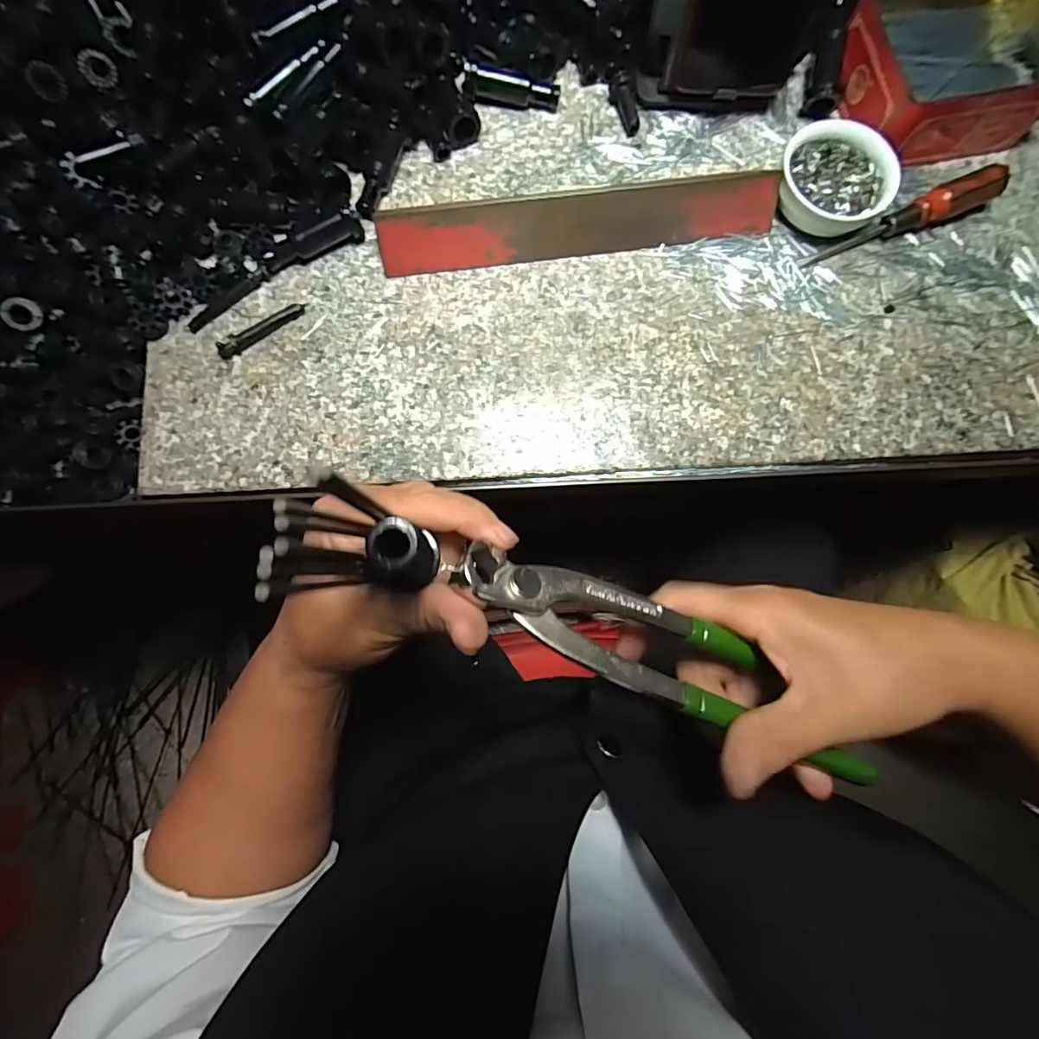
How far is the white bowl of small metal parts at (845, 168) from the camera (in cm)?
32.9
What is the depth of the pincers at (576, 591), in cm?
20.1
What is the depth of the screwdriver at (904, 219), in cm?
32.8
